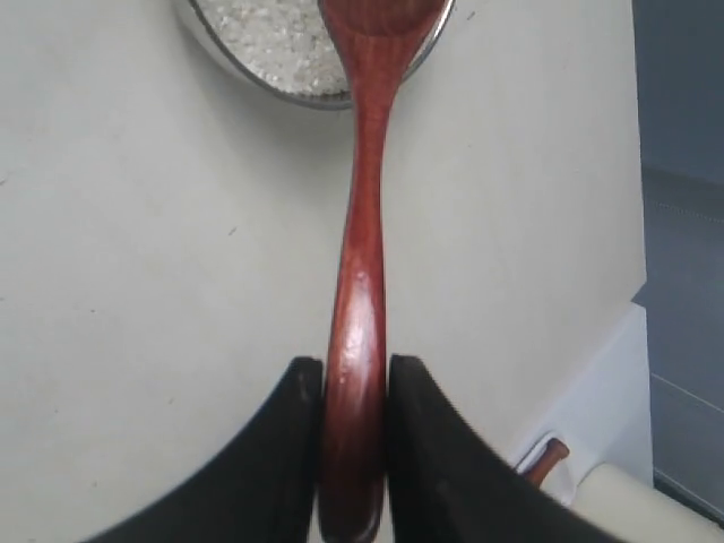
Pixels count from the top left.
estimated depth of the spot at (43, 251):
247 mm
camera range to the spot at (689, 201):
958 mm
the spot at (43, 251) / the spot at (87, 446) distance:
111 mm
the spot at (94, 201) ↔ the spot at (284, 393) distance:
195 mm
distance camera to the spot at (401, 198):
376 mm
shallower of the spot at (468, 194) and the spot at (87, 446):
The spot at (87, 446)
the spot at (94, 201) camera range:
254 mm
